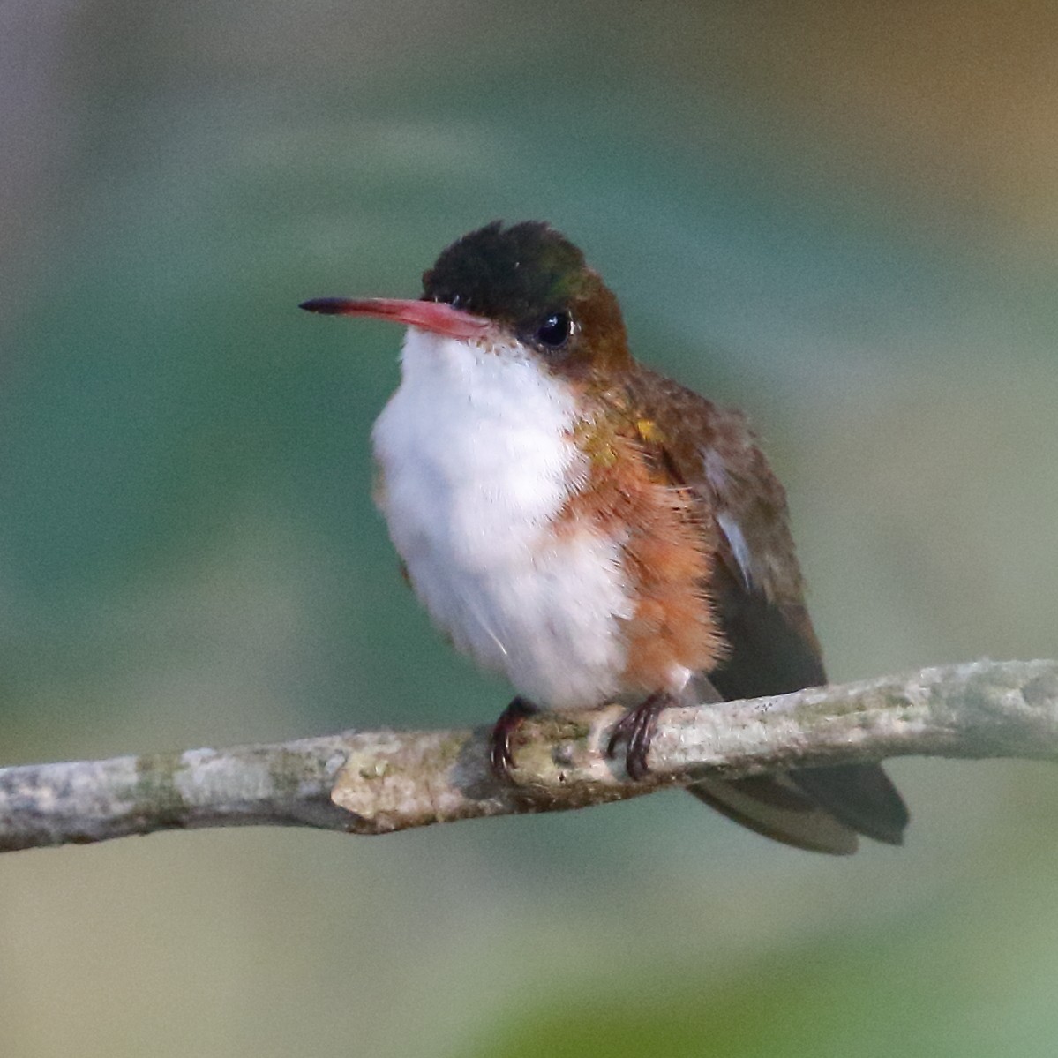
Prompt: From the camera, how far is the hummingbird near (596,521) (cm)?
Response: 18.2 cm

Prompt: Does a 2 cm opening suffice to grasp the hummingbird near (596,521) across its width?
Response: no

